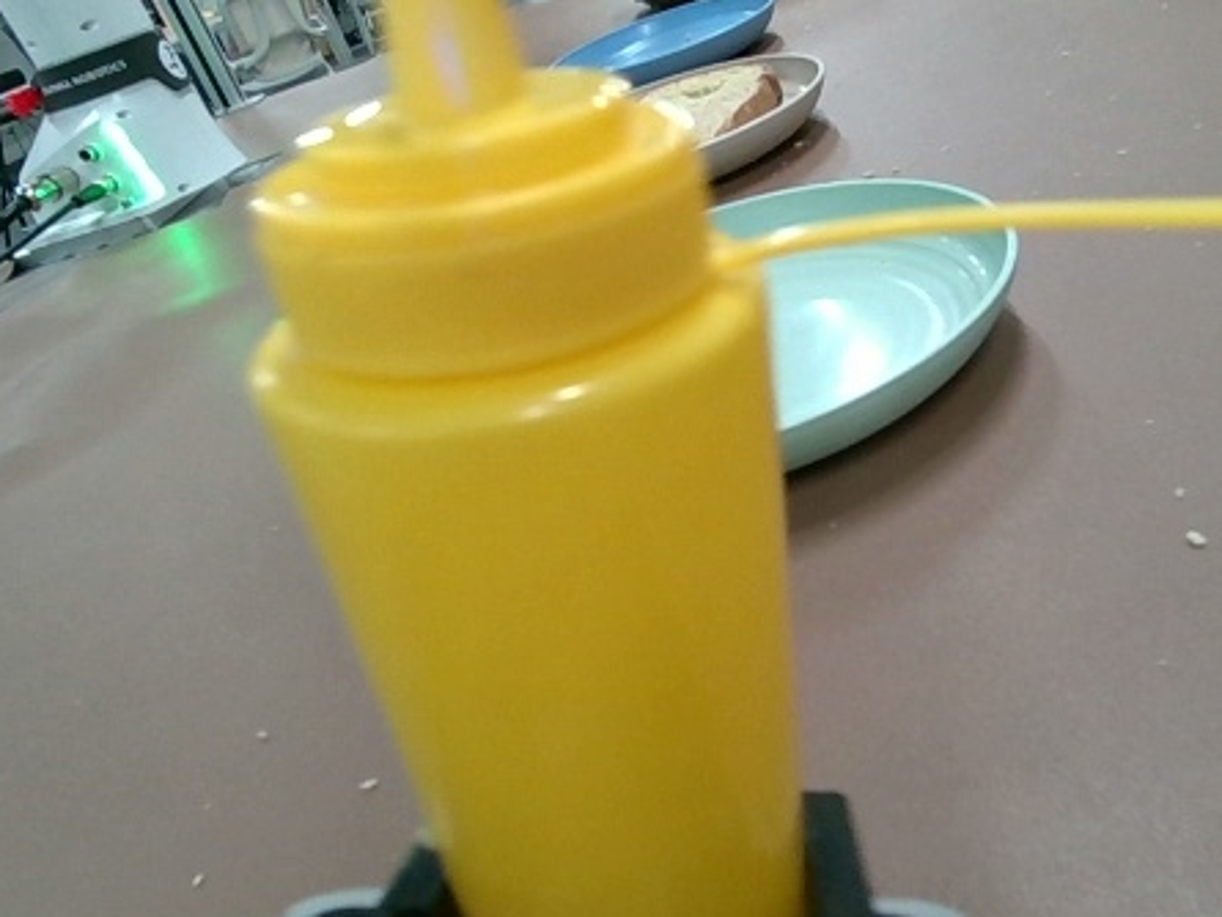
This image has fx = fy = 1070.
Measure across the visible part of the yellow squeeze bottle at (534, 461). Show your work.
Actual size ≈ 3.8 cm
Opposite edges: (293, 486), (774, 438)
Size in pixels = √((774 − 293)² + (486 − 438)²) = 483 px
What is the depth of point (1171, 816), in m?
0.185
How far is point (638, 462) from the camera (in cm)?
7.7
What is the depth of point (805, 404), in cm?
33.0
